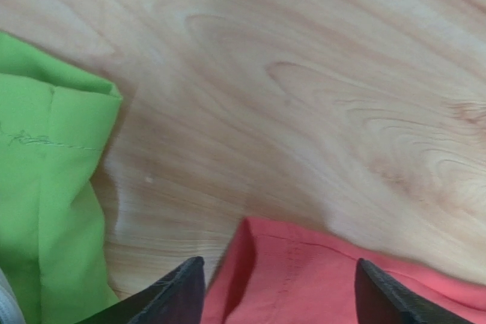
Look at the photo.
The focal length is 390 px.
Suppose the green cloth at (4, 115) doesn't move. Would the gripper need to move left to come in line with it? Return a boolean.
True
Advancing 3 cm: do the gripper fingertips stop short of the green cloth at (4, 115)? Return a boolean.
False
